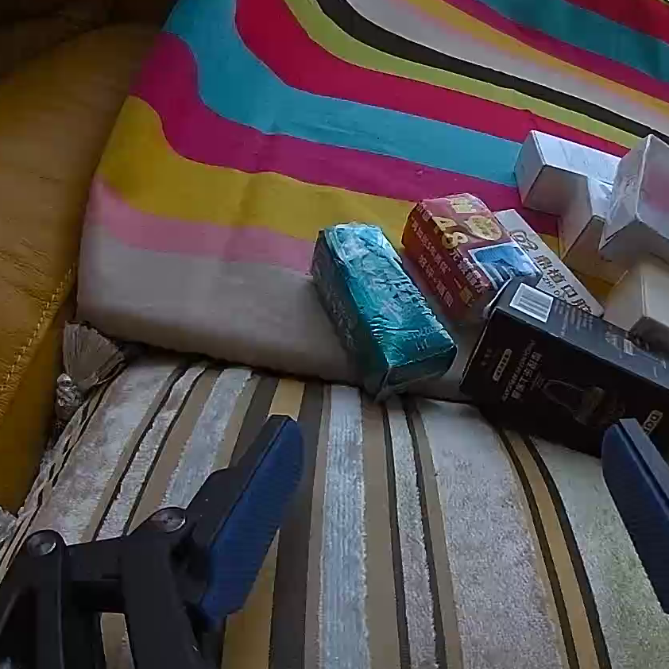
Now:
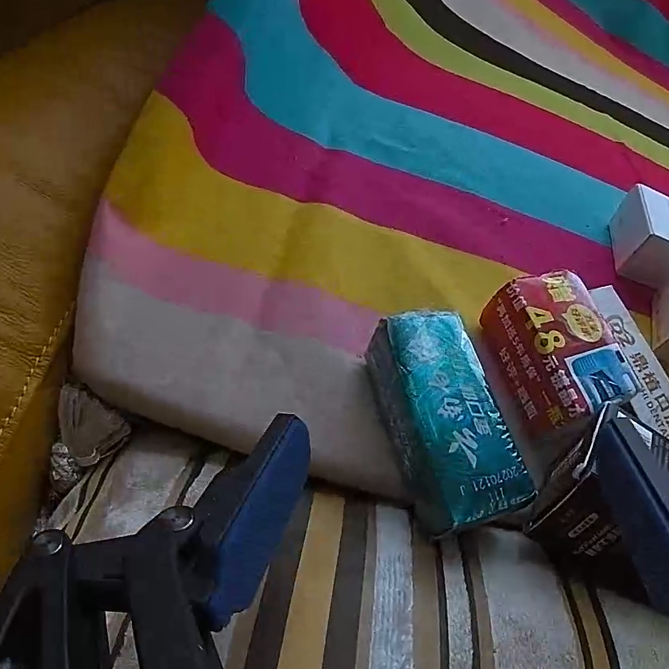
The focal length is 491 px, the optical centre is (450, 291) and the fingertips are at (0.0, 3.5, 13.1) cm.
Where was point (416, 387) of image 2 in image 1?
[349, 273]
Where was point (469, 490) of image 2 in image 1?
[398, 340]
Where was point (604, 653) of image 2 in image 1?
[539, 477]
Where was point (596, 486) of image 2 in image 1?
[504, 321]
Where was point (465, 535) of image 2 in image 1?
[408, 396]
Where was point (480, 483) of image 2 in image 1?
[406, 335]
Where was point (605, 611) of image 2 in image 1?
[539, 450]
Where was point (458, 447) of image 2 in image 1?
[386, 310]
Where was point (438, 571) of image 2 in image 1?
[384, 420]
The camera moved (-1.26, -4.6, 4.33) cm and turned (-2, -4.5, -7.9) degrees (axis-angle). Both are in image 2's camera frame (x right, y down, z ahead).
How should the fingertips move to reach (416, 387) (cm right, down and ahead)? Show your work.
Same point in image 1: (349, 273)
Lens distortion: small
Without the rotation = (349, 273) rotated by (2, 4.5, 7.9) degrees = (393, 245)
Shift in y = 245 − 387 = -142 px
Pixels from centre = 245 − 291 = -46 px
Depth = (focal length × move down − pixels from centre × move ahead) / shift = (491 × (-4.6) − (-46) × 4.33) / (-142) = (-2258.6 − (-199.18)) / (-142) = -2059.42 / (-142) = 14.5 cm
Right of the camera = (x − centre x) × depth / focal length = (416 − 450) × 14.5 / 491 = -1.0 cm
Down from the camera = (y − centre y) × depth / focal length = (387 − 291) × 14.5 / 491 = 2.8 cm
Offset = (right, down, depth) − fingertips = (-1.0, 2.8, 14.5) − (0.0, 3.5, 13.1) = (-1.0, -0.7, 1.4) cm
Between the fingers? no
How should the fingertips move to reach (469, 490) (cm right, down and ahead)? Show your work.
Same point in image 1: (398, 340)
Lens distortion: small
Without the rotation = (398, 340) rotated by (2, 4.5, 7.9) degrees = (432, 318)
Shift in y = 318 − 490 = -172 px
Pixels from centre = 318 − 291 = 27 px
Depth = (focal length × move down − pixels from centre × move ahead) / shift = (491 × (-4.6) − 27 × 4.33) / (-172) = (-2258.6 − 116.91) / (-172) = -2375.51 / (-172) = 13.8 cm
Right of the camera ≈ 0.6 cm
Down from the camera ≈ 5.9 cm
Offset = (right, down, depth) − fingertips = (0.6, 5.9, 13.8) − (0.0, 3.5, 13.1) = (0.6, 2.4, 0.7) cm
Between the fingers? no
